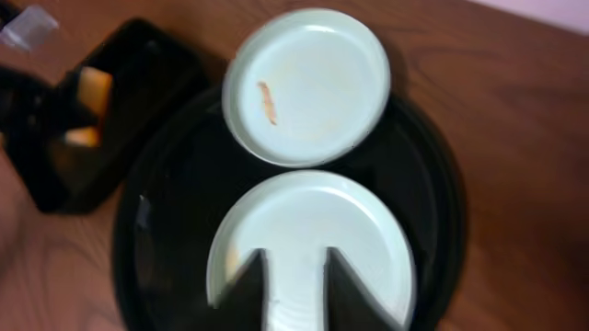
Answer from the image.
distance camera to the surface at [80, 203]:
35.2 cm
camera-to-surface at [282, 58] distance:
36.1 cm
the surface at [130, 215] camera range:
35.3 cm
distance from camera to the surface at [375, 293]:
26.3 cm
Euclidean the surface at [303, 268]–the surface at [80, 203]:
27.5 cm
viewer distance to the surface at [387, 14]:
38.8 cm
depth of the surface at [303, 268]:
28.8 cm
